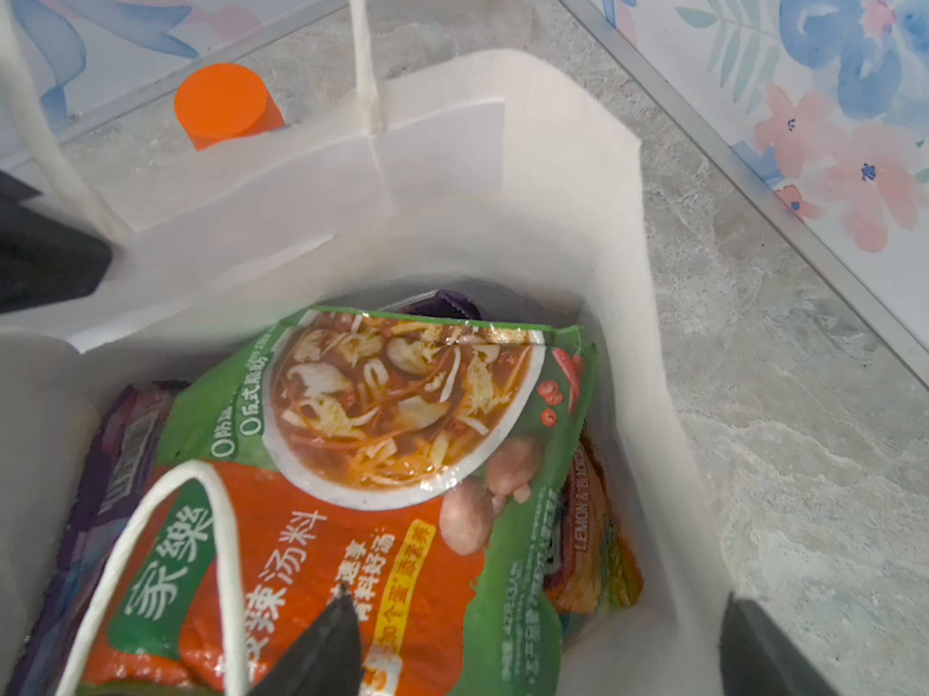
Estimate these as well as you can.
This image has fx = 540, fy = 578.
> Looking down from my wrist, is the noodle packet seen at (386, 434) off to my left? Return a boolean.
True
> Distance the end effector must still advance to draw level with the noodle packet seen at (386, 434)? Measure in centimeters.
~8 cm.
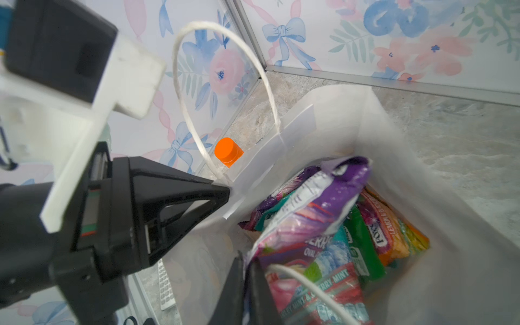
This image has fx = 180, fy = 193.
> Looking down from my wrist, is the green packet seen at (371, 271) off to my left? Return a boolean.
False
> Distance the end effector must still advance to draw level with the purple packet seen at (269, 201)? Measure in centimeters.
~15 cm.
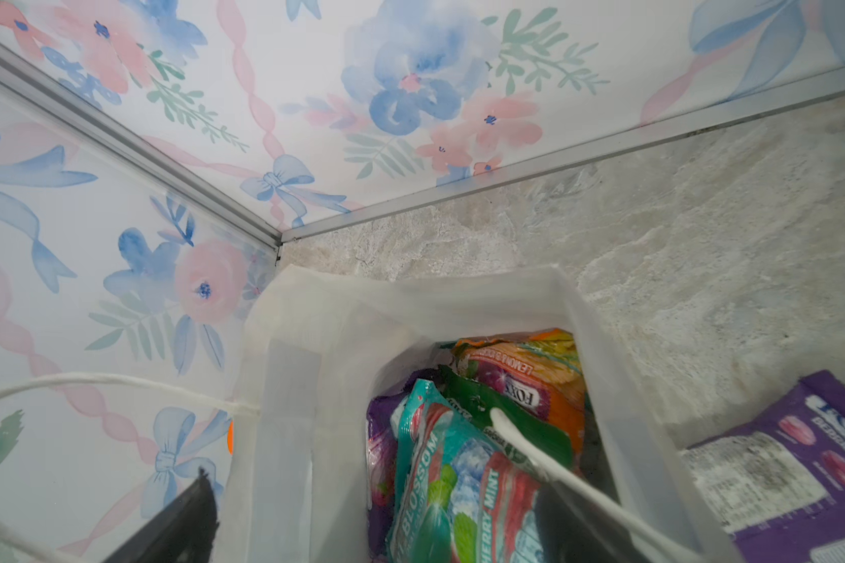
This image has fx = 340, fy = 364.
> Looking down from my wrist, is the purple packet seen at (780, 487) off to my left? Return a boolean.
False
> Distance the end effector must still advance to draw level with the purple packet seen at (780, 487)? Measure in centimeters.
~8 cm.
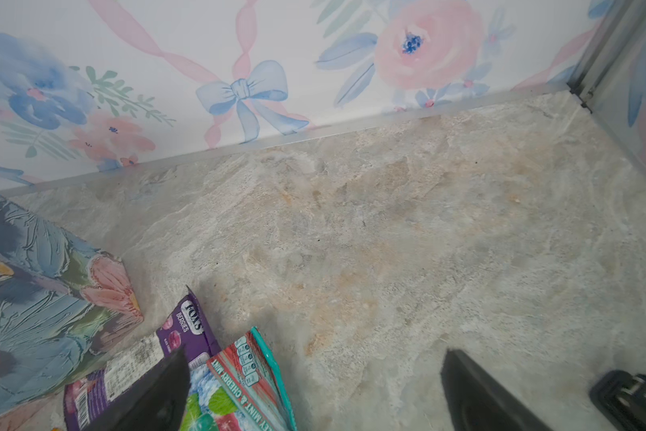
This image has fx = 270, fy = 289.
> Looking down from my wrist, is the purple foil packet seen at (95, 389) off to my left? Return a boolean.
True
> Distance the end effector must still advance to draw level with the purple foil packet seen at (95, 389)? Measure in centimeters.
~11 cm.
